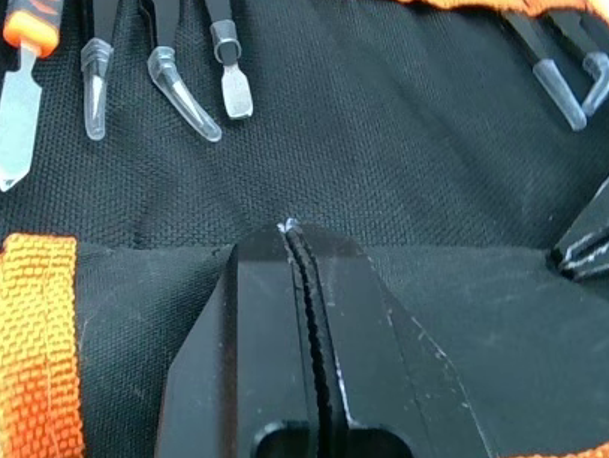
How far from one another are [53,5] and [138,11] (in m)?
0.025

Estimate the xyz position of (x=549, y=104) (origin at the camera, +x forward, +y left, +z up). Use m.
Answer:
(0.171, -0.068, 0.035)

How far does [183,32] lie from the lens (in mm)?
138

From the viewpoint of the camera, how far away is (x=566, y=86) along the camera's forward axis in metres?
0.173

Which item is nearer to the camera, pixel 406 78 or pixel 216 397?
pixel 216 397

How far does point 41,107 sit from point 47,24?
0.017m

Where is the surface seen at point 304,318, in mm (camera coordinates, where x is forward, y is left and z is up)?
(71, 0, -10)

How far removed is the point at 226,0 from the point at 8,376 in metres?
0.104

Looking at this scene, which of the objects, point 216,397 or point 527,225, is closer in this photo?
point 216,397

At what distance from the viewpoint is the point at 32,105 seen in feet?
0.356

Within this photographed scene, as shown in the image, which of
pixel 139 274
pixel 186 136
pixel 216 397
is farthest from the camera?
pixel 186 136

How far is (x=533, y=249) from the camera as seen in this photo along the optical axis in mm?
130

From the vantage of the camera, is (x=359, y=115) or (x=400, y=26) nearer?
(x=359, y=115)

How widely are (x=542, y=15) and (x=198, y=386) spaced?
0.178m

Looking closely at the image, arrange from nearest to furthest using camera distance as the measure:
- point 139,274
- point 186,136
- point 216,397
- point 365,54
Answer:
point 216,397 < point 139,274 < point 186,136 < point 365,54

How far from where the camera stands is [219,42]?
0.135 metres

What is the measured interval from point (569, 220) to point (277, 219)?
0.070 meters

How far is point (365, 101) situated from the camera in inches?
5.62

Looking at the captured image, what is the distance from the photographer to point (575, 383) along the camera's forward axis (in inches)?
4.18

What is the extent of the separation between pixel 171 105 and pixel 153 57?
1.3 centimetres

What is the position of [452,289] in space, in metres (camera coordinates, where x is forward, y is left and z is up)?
(0.114, -0.027, -0.011)

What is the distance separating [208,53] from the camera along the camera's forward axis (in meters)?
0.137

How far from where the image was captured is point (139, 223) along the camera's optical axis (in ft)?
0.345
